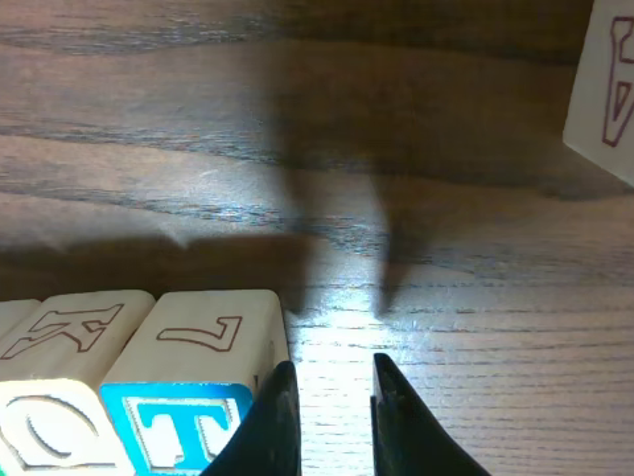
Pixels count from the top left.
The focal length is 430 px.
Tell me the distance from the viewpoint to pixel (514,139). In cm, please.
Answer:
8.4 cm
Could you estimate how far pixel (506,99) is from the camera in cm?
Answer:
8.1 cm
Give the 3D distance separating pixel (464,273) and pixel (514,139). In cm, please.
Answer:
3.2 cm
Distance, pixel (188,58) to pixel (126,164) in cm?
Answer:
2.7 cm
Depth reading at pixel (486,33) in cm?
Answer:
7.6 cm
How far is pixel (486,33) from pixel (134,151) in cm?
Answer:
7.3 cm
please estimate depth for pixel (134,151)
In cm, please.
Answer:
9.1 cm
